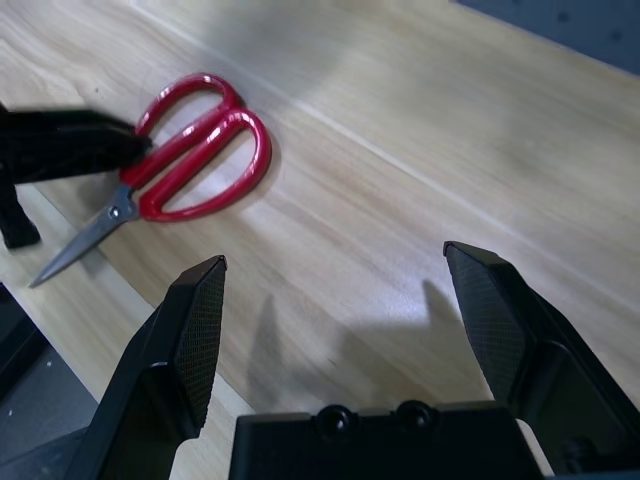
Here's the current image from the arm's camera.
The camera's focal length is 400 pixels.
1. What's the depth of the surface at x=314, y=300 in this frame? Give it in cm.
The depth is 18.2 cm.
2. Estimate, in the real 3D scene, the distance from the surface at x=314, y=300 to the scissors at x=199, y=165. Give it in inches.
Around 3.7 in, point to point.
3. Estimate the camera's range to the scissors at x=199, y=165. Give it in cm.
Depth: 21.0 cm.
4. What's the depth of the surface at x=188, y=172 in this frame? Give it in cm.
Its depth is about 21.0 cm.
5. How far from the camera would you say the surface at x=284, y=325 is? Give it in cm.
18.2 cm, roughly.
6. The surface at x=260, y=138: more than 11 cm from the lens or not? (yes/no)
yes
